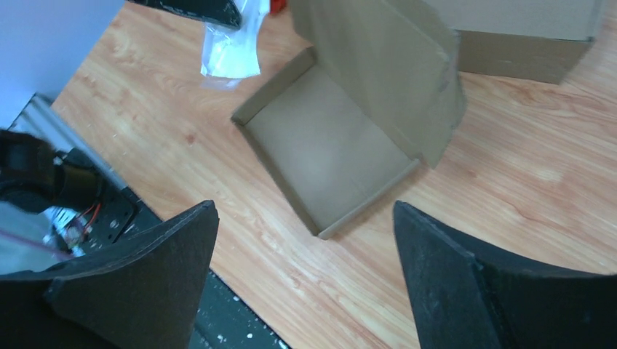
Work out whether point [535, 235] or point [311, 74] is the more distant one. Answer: point [311, 74]
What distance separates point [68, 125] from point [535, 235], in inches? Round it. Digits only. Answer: 28
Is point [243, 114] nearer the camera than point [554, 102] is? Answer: no
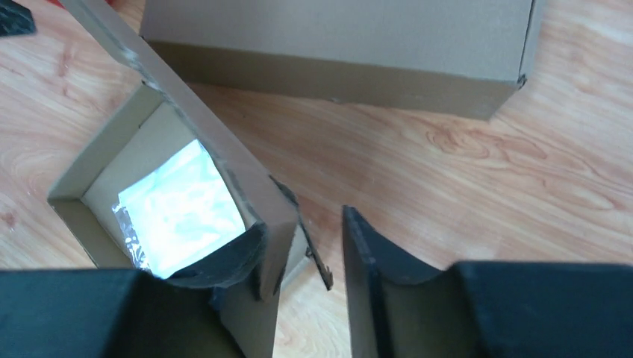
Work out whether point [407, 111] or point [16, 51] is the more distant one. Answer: point [16, 51]
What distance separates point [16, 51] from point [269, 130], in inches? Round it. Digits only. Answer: 12
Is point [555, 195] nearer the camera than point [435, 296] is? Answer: no
